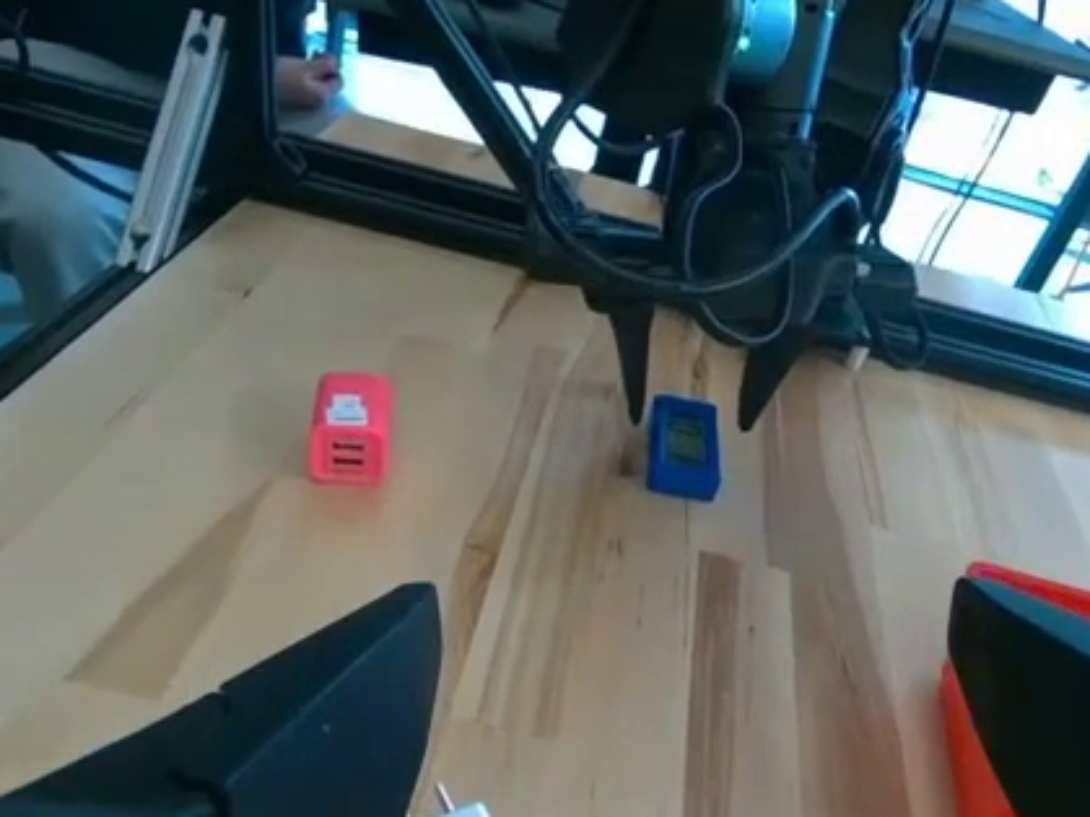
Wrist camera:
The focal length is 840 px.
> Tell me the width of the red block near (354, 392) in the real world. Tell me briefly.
32 millimetres wide.
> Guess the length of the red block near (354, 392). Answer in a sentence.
It's about 49 millimetres long.
